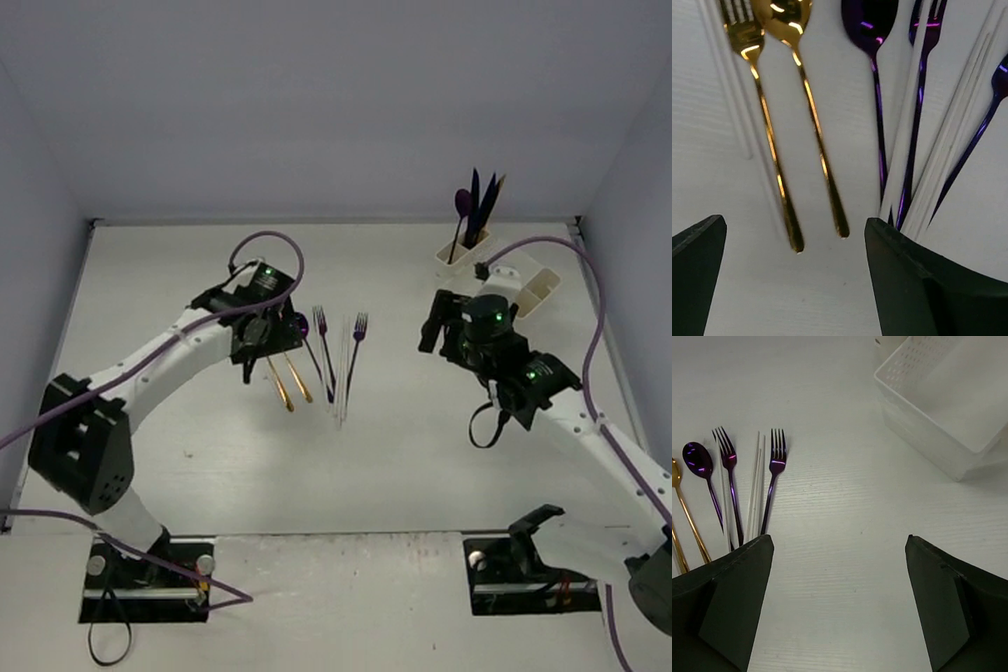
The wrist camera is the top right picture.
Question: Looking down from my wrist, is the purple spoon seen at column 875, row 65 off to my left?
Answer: No.

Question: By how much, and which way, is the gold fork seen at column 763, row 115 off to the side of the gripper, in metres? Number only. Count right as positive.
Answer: -0.026

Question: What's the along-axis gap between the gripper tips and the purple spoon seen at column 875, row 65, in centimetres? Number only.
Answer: 13.3

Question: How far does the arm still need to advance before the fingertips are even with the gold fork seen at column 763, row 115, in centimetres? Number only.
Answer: 10.6

